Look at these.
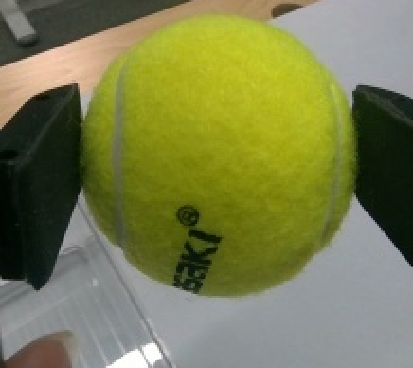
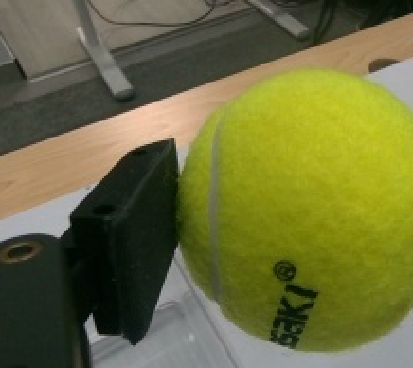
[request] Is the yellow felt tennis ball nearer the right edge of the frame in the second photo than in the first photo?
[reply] Yes
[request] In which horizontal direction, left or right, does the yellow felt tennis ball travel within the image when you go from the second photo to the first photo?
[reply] Left
